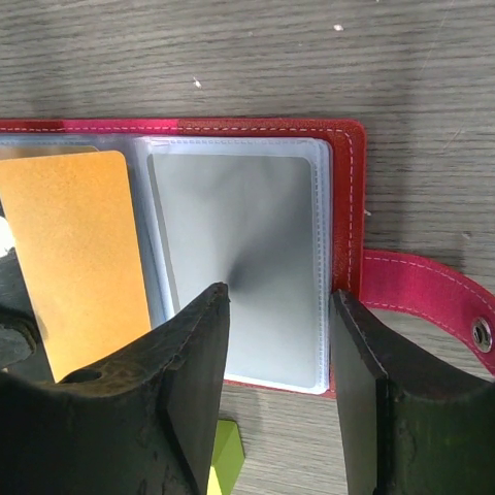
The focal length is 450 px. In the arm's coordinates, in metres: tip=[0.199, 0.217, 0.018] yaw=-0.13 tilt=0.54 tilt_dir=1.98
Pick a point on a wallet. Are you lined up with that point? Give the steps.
Wallet: at (246, 185)
Where the gripper would land: (278, 298)
Gap right in the picture ≈ -0.010 m
Gap up in the picture ≈ 0.038 m
Picture right, in the arm's axes = (cos(yaw), sin(yaw)) = (cos(-0.13), sin(-0.13)) = (0.992, -0.130)
Picture up, in the arm's axes = (-sin(yaw), cos(yaw)) = (0.130, 0.992)
Move = gap right * picture right + gap up * picture up = -0.010 * (0.992, -0.130) + 0.038 * (0.130, 0.992) = (-0.005, 0.039) m
New position = tip + move = (0.199, 0.217) + (-0.005, 0.039) = (0.194, 0.256) m
Length of the move = sqrt((-0.005)^2 + 0.039^2) = 0.039 m
Lined up (within 0.02 m)? 0.039 >= 0.02, so no
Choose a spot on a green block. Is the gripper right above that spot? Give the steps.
Green block: at (228, 454)
Where the gripper would land: (278, 298)
Gap right in the picture ≈ -0.022 m
Gap up in the picture ≈ -0.080 m
Picture right, in the arm's axes = (cos(yaw), sin(yaw)) = (cos(-0.13), sin(-0.13)) = (0.992, -0.130)
Picture up, in the arm's axes = (-sin(yaw), cos(yaw)) = (0.130, 0.992)
Move = gap right * picture right + gap up * picture up = -0.022 * (0.992, -0.130) + (-0.080) * (0.130, 0.992) = (-0.032, -0.076) m
New position = tip + move = (0.199, 0.217) + (-0.032, -0.076) = (0.167, 0.141) m
Length of the move = sqrt((-0.032)^2 + (-0.076)^2) = 0.082 m
Lined up (within 0.02 m)? 0.082 >= 0.02, so no
